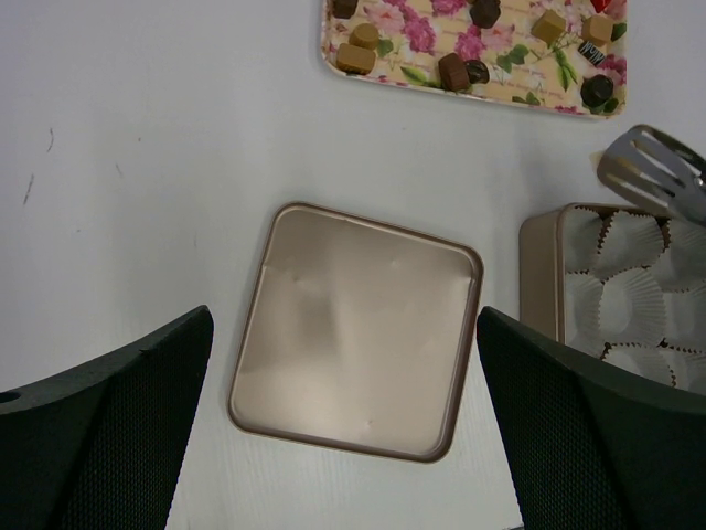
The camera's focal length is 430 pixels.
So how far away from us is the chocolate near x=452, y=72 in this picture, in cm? 36.9cm
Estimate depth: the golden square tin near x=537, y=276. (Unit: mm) 366mm
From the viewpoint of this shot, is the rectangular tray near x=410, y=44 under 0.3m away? no
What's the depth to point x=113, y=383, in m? 0.087m
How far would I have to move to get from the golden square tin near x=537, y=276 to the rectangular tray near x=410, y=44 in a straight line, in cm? 23.4cm
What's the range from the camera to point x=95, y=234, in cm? 32.8cm
